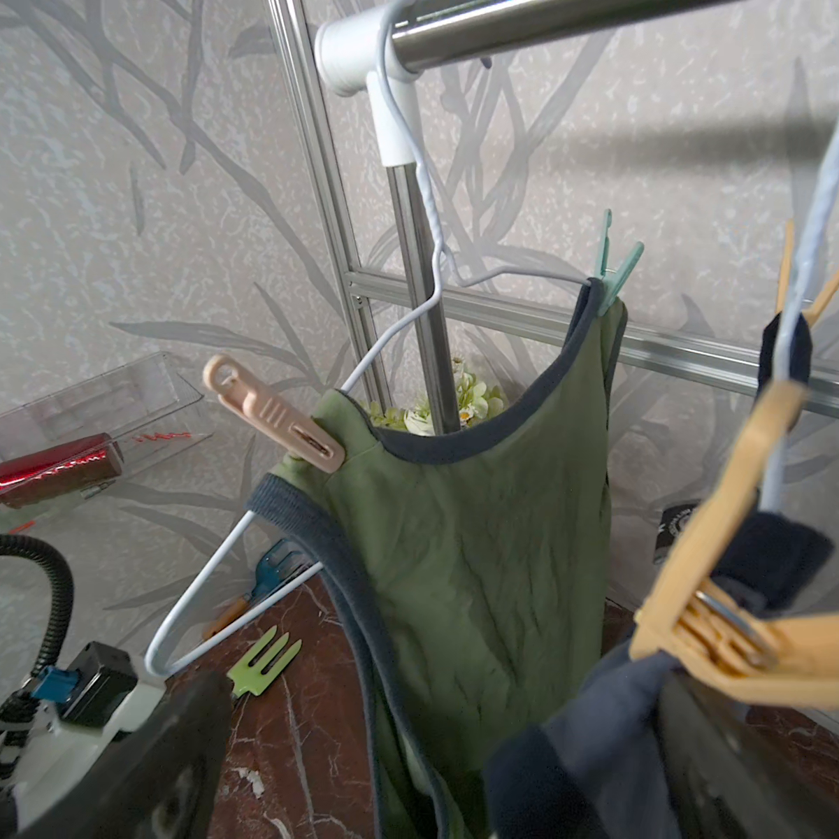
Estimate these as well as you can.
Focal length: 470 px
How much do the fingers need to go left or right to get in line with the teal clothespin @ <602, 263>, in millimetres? right by 128
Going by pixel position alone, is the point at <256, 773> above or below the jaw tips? below
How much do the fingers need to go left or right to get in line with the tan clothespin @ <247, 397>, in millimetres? left by 73
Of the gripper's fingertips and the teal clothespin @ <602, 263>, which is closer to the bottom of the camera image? the gripper's fingertips
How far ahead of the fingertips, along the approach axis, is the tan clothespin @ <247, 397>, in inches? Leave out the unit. 3.8
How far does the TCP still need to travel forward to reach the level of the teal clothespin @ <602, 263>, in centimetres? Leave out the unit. 33.2
